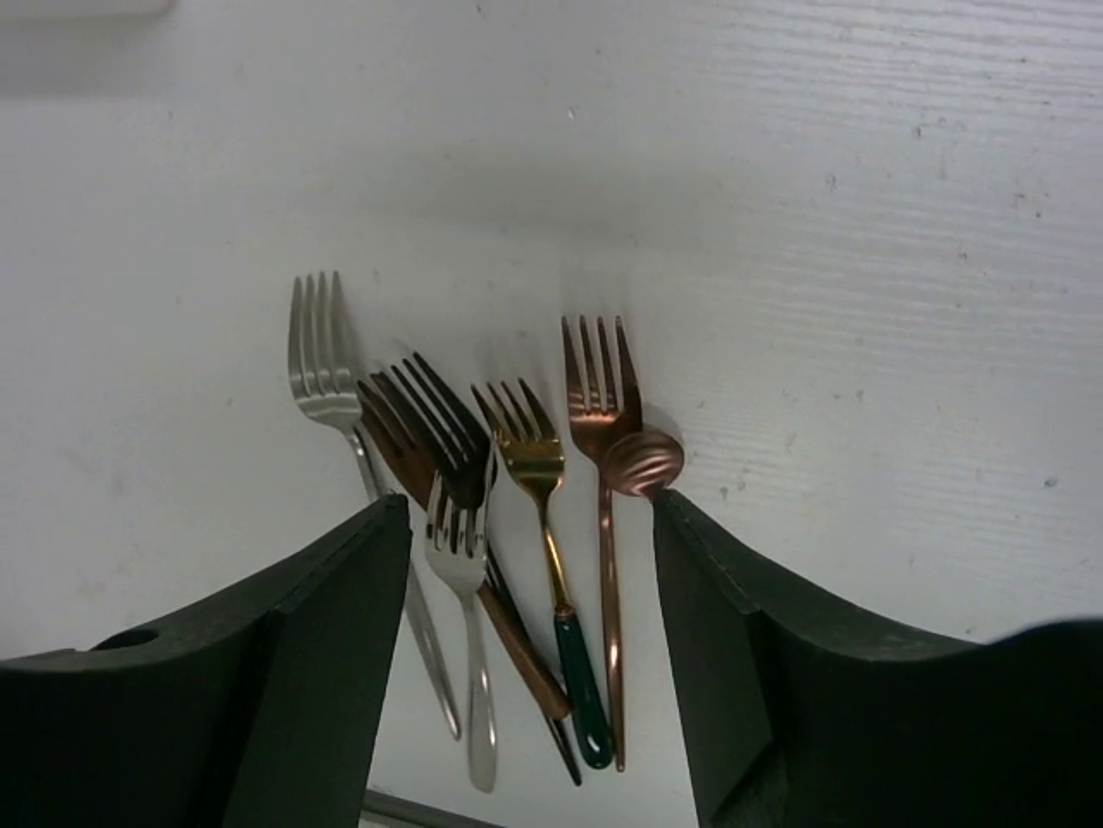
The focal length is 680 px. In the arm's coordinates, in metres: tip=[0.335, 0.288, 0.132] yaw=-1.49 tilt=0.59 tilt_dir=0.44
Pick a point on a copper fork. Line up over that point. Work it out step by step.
Copper fork: pixel (610, 414)
Spot straight below the gripper: (607, 385)
Gap right in the image ≈ 0.001 m
Gap up in the image ≈ -0.010 m
Image right, in the arm's axes = (cos(yaw), sin(yaw)) = (cos(-1.49), sin(-1.49)) = (0.081, -0.997)
Image up, in the arm's axes = (-sin(yaw), cos(yaw)) = (0.997, 0.081)
Move = gap right × image right + gap up × image up = 0.001 × (0.081, -0.997) + (-0.010) × (0.997, 0.081) = (-0.010, -0.002) m
Target = tip + move = (0.335, 0.288) + (-0.010, -0.002) = (0.325, 0.286) m
Length of the move = √((-0.010)² + (-0.002)²) = 0.010 m
Lined up before moving (within 0.02 m)? 0.010 < 0.02, so yes
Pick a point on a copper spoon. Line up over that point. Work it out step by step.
Copper spoon: pixel (641, 464)
Spot straight below the gripper: (607, 385)
Gap right in the image ≈ 0.013 m
Gap up in the image ≈ -0.027 m
Image right, in the arm's axes = (cos(yaw), sin(yaw)) = (cos(-1.49), sin(-1.49)) = (0.081, -0.997)
Image up, in the arm's axes = (-sin(yaw), cos(yaw)) = (0.997, 0.081)
Move = gap right × image right + gap up × image up = 0.013 × (0.081, -0.997) + (-0.027) × (0.997, 0.081) = (-0.026, -0.015) m
Target = tip + move = (0.335, 0.288) + (-0.026, -0.015) = (0.309, 0.273) m
Length of the move = √((-0.026)² + (-0.015)²) = 0.030 m
Lined up before moving (within 0.02 m)? 0.030 ≥ 0.02, so no
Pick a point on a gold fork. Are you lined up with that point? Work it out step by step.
Gold fork: pixel (526, 439)
Spot straight below the gripper: (607, 385)
Gap right in the image ≈ -0.031 m
Gap up in the image ≈ -0.022 m
Image right, in the arm's axes = (cos(yaw), sin(yaw)) = (cos(-1.49), sin(-1.49)) = (0.081, -0.997)
Image up, in the arm's axes = (-sin(yaw), cos(yaw)) = (0.997, 0.081)
Move = gap right × image right + gap up × image up = -0.031 × (0.081, -0.997) + (-0.022) × (0.997, 0.081) = (-0.024, 0.029) m
Target = tip + move = (0.335, 0.288) + (-0.024, 0.029) = (0.311, 0.317) m
Length of the move = √((-0.024)² + 0.029²) = 0.038 m
Lined up (within 0.02 m)? 0.038 ≥ 0.02, so no
